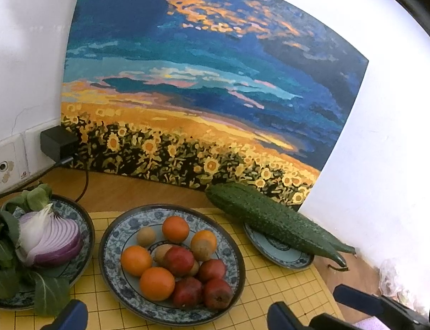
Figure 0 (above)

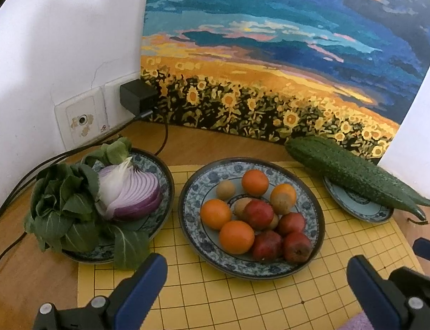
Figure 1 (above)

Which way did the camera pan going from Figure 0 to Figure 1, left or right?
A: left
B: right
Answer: A
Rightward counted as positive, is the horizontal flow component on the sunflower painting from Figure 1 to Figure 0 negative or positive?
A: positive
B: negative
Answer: B
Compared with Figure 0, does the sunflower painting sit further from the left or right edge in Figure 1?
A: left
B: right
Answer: A
